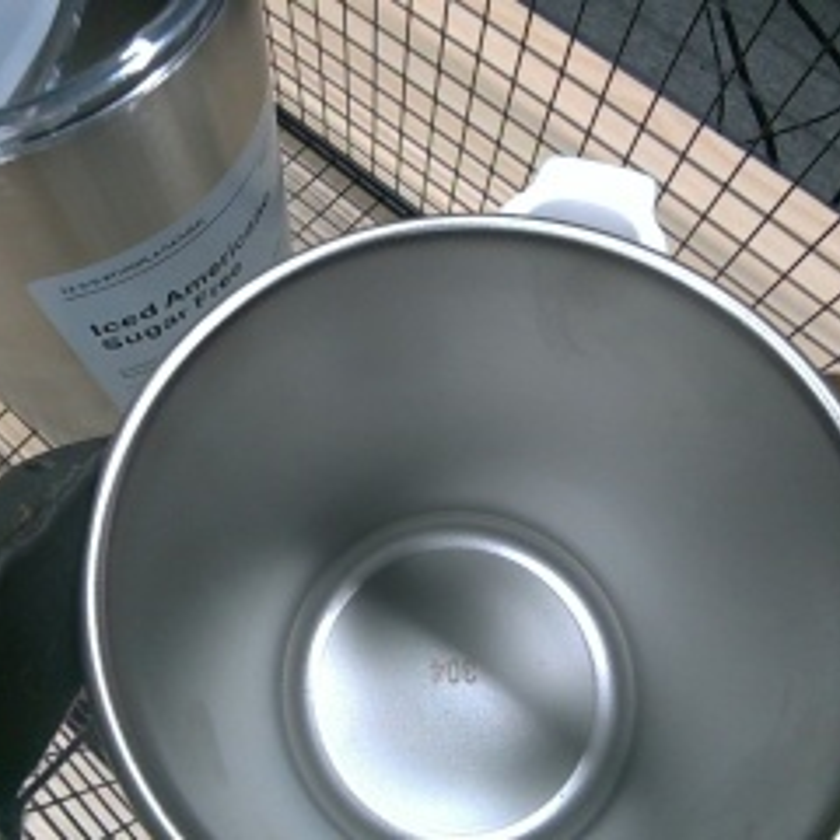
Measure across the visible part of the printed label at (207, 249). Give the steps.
Physical size ≈ 5.3 cm
Endpoints: (74, 348), (283, 194)
Apparent size = √((283 − 74)² + (348 − 194)²) = 260 px
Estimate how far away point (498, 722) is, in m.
0.10
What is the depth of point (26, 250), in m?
0.12
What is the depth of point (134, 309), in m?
0.14
